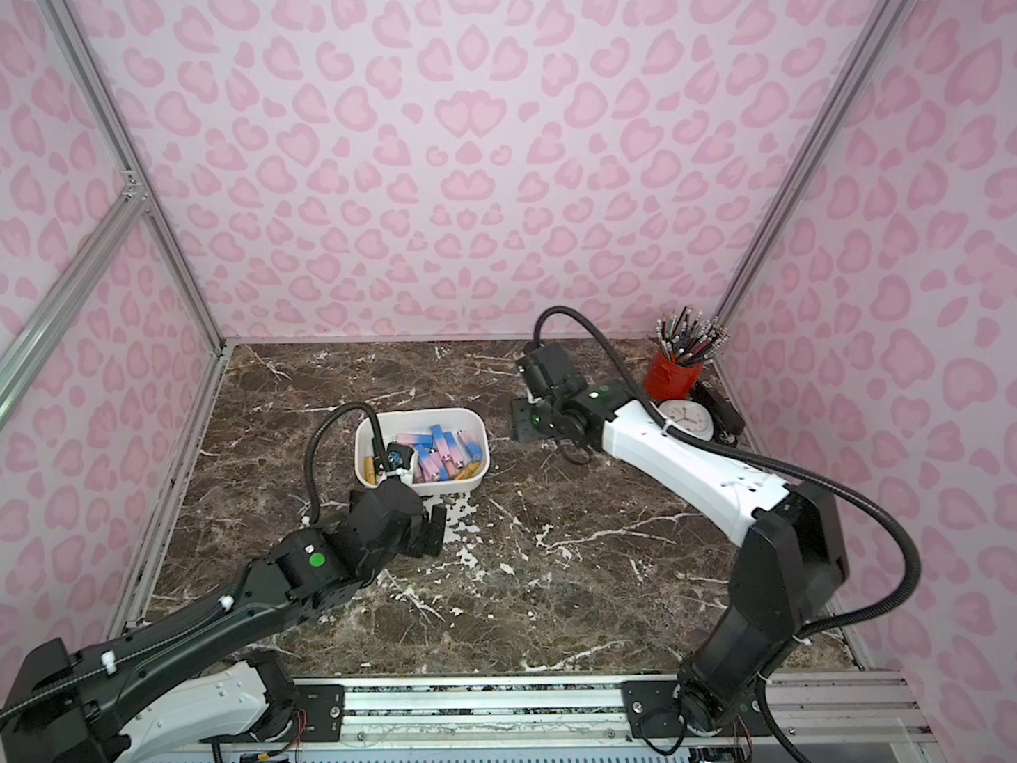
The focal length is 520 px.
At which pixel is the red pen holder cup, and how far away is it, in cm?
(665, 380), 105.5 cm
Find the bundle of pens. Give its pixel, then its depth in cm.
(686, 338), 104.7 cm
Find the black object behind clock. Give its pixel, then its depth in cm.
(726, 419), 103.1 cm
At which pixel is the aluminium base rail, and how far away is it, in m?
(802, 711), 0.761 m
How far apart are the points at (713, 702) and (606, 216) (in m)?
0.828
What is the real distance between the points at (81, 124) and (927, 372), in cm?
133.6
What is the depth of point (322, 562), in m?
0.542
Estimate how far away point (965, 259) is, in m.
0.689
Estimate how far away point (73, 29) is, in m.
0.763
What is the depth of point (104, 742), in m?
0.427
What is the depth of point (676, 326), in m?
1.070
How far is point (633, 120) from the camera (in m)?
0.902
